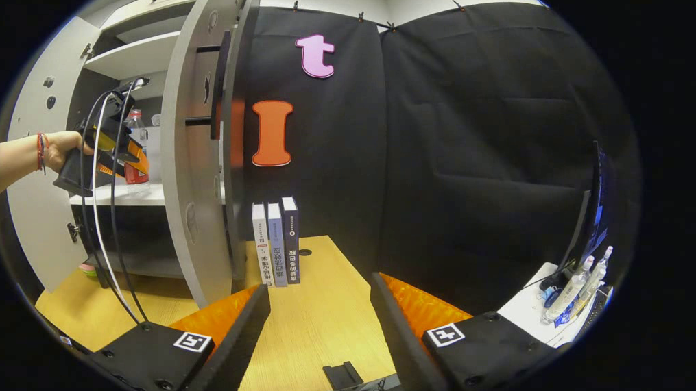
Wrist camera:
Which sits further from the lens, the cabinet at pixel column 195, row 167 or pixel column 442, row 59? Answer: Probably pixel column 442, row 59.
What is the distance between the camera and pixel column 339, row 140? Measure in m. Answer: I'd estimate 0.939 metres.
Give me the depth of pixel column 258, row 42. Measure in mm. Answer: 683 millimetres, roughly.
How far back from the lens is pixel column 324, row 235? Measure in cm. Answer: Pixel column 324, row 235 sits about 102.2 centimetres away.
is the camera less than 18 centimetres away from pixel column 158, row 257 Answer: No.
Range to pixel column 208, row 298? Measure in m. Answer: Its depth is about 0.197 metres.
